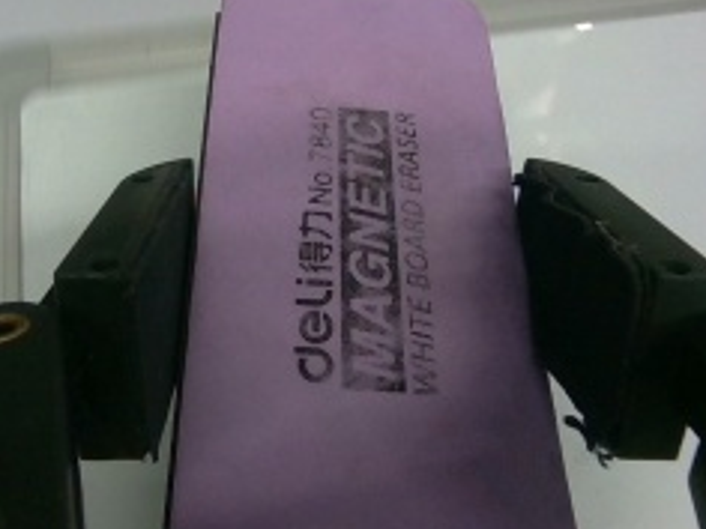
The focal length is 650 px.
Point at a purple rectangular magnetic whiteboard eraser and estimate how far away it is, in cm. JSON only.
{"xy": [369, 419], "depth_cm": 7.7}
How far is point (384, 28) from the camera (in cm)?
10.7
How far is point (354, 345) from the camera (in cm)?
8.1
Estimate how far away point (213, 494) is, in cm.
7.1
